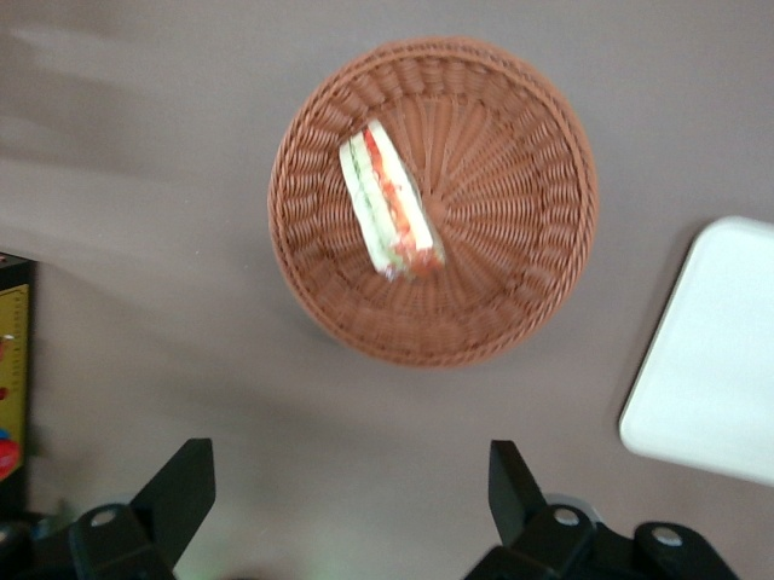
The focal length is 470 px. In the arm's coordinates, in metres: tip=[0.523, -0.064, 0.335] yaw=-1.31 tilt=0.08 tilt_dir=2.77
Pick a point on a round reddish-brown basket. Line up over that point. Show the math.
Round reddish-brown basket: at (492, 145)
Where the gripper would land: (392, 272)
Offset right in the picture ≈ 0.096 m
Offset up in the picture ≈ 0.124 m
Picture right, in the arm's axes = (cos(yaw), sin(yaw)) = (cos(-1.31), sin(-1.31)) = (0.258, -0.966)
Picture up, in the arm's axes = (-sin(yaw), cos(yaw)) = (0.966, 0.258)
Move = offset right · picture right + offset up · picture up = 0.096 · (0.258, -0.966) + 0.124 · (0.966, 0.258) = (0.145, -0.061) m
Goal = tip + move = (0.523, -0.064) + (0.145, -0.061) = (0.668, -0.125) m
Distance to move = √(0.145² + (-0.061)²) = 0.157 m
Already lined up (within 0.02 m)? 0.157 ≥ 0.02, so no
